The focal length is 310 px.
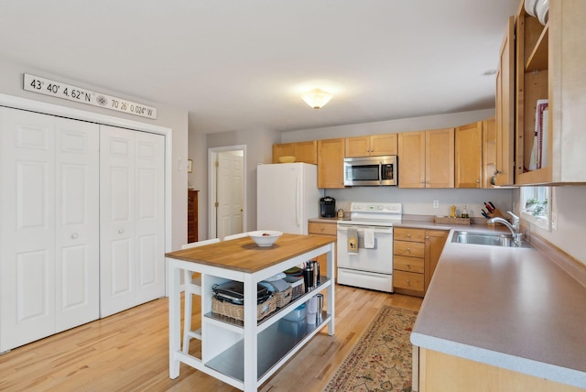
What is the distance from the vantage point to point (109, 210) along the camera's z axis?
314 centimetres

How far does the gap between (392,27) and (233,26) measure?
3.30 feet

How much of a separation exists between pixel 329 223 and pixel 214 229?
2262 millimetres

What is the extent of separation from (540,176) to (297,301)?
5.53ft

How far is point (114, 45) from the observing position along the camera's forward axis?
7.10 ft

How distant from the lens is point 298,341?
2.29 m

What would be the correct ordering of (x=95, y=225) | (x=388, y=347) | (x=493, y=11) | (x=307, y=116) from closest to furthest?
(x=493, y=11)
(x=388, y=347)
(x=95, y=225)
(x=307, y=116)

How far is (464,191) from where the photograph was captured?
396 centimetres

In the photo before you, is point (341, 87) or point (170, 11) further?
point (341, 87)

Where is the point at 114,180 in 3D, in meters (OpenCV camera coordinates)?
(-1.85, -0.16, 3.18)

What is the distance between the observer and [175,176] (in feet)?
12.3

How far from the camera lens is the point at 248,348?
1.75m

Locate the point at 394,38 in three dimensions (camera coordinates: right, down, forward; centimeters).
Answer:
(68, -106, 206)

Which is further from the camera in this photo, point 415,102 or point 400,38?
point 415,102

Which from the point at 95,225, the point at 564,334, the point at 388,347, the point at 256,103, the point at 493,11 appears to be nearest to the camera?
the point at 564,334

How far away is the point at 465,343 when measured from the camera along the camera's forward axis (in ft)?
2.67

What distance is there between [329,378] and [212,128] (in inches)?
160

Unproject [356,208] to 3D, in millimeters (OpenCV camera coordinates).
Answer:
(943, 183, 4535)

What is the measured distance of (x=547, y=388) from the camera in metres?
0.76

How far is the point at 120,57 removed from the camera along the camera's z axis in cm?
236

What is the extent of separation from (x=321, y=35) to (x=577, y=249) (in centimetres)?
184

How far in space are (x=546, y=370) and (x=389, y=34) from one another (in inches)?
77.3

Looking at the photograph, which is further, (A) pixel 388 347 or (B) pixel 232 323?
(A) pixel 388 347
